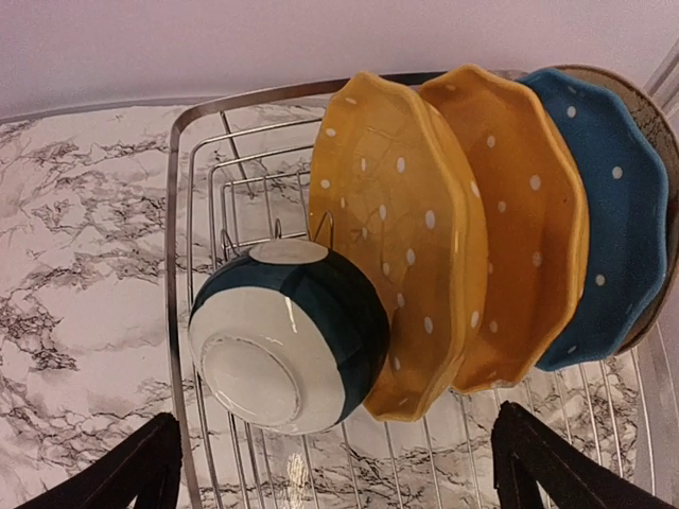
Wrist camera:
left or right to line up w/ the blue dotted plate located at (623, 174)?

Aligning the TCP with the blue dotted plate located at (623, 174) requires a shift to the right.

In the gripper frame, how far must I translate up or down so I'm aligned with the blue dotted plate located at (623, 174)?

Viewed through the wrist-mounted camera, the blue dotted plate located at (623, 174) is displaced vertically from the gripper's boresight by 59 millimeters up.

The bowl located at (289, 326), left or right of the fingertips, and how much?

The left-right offset of the bowl located at (289, 326) with respect to the end effector is 19 millimeters to the left.

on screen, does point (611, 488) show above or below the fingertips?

Point (611, 488) appears below the fingertips in the photo.

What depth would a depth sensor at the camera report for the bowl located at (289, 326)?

Seen from the camera, the bowl located at (289, 326) lies at a depth of 158 millimeters.

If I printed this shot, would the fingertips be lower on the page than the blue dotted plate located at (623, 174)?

Yes.

